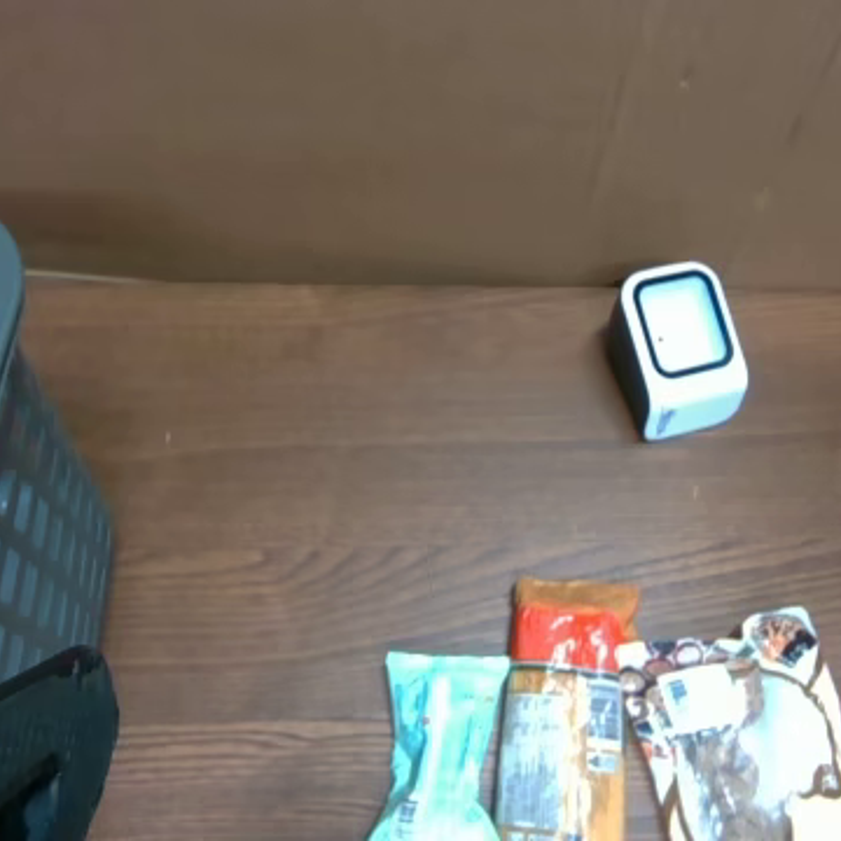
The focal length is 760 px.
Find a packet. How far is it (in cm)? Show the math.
Location: (732, 702)
Edges: (652, 775), (840, 713)
Span in the image = √((840 − 652)² + (775 − 713)²) = 198 px
True span ≈ 14.3 cm
Distance = focal length × true span / span in the image = 760 × 14.3 / 198 = 54.9 cm
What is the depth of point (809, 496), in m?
0.640
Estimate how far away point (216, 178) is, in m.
0.601
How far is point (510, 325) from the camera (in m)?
0.694
